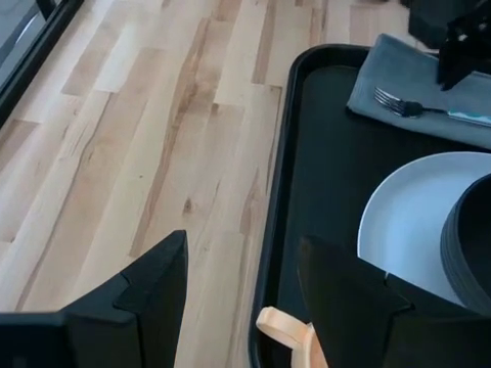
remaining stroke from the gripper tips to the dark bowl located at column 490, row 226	18.6 centimetres
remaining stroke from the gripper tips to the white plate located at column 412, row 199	23.0 centimetres
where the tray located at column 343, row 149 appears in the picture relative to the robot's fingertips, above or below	above
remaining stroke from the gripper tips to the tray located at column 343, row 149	29.5 centimetres
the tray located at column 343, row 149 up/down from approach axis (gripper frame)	down: 3.8 centimetres
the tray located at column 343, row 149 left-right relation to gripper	right
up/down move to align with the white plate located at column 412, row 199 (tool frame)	down: 7.6 centimetres
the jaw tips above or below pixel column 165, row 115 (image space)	below
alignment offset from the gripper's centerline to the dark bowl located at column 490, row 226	right: 25.5 centimetres / down: 8.6 centimetres
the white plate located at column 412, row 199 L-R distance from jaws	right: 20.3 centimetres
